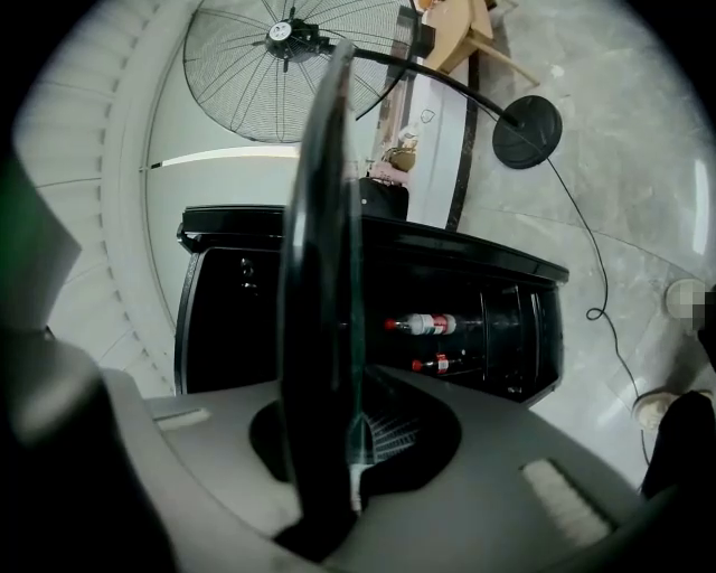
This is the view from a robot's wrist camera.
How far would I have to move to get from the spot at pixel 514,214 to the spot at pixel 488,235 in a straight line (cm)?
=> 18 cm
Depth reading at the spot at pixel 514,214 (cm)?
=> 61 cm
Is the distance from the camera to the spot at pixel 363,130 greater than the distance to the spot at pixel 498,197?
=> yes
